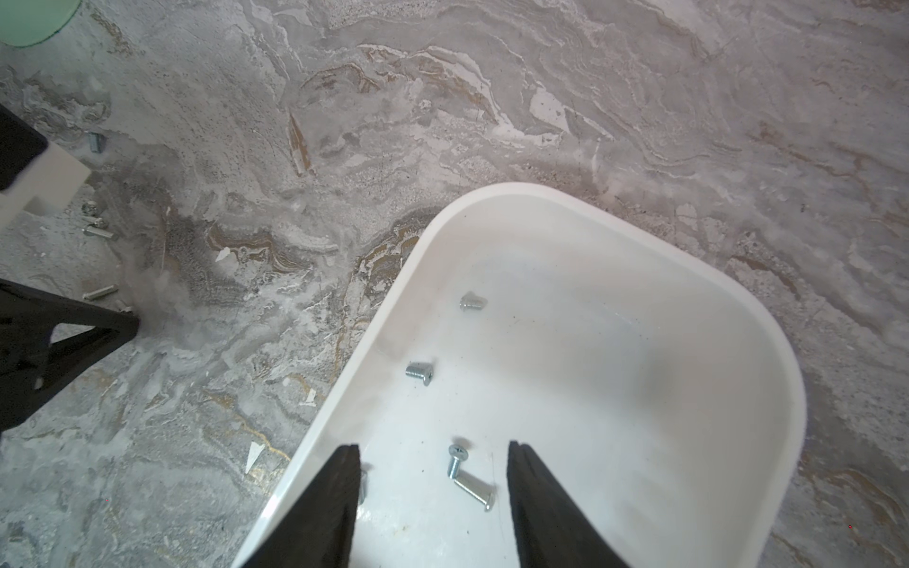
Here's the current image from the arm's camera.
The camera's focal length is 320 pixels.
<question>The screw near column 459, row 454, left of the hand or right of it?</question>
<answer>right</answer>
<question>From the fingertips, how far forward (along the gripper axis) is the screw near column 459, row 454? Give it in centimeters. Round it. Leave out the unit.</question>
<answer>6</answer>
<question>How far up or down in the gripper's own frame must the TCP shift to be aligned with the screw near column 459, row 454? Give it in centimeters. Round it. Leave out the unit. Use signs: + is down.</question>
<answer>8</answer>
